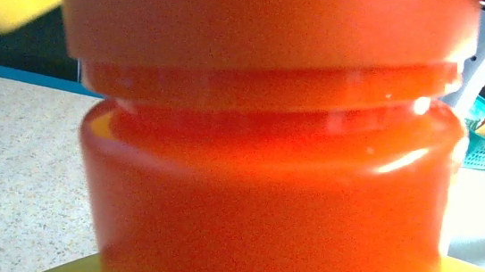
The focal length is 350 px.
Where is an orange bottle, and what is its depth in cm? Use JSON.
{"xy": [271, 158], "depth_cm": 4.5}
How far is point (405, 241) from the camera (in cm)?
4.9
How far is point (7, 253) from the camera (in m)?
0.35
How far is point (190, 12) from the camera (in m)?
0.04
